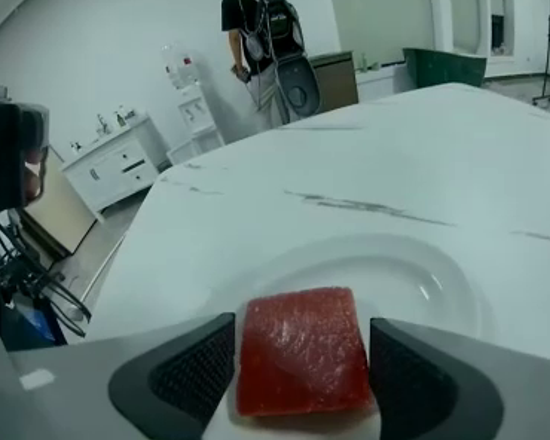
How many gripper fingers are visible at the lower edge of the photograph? Two gripper fingers are visible at the lower edge of the photograph.
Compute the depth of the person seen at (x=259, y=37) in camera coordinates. 4.3 feet.
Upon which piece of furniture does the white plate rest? The white plate rests on the white table with grey streaks.
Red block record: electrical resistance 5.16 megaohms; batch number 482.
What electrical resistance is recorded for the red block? The electrical resistance recorded for the red block is 5.16 megaohms.
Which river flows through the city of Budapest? The Danube flows through the city of Budapest.
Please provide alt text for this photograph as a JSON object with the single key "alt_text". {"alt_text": "A gripper with two dark fingers positioned around a red block at a white table, with a person standing in the background."}
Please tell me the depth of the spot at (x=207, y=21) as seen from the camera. 6.1 feet.
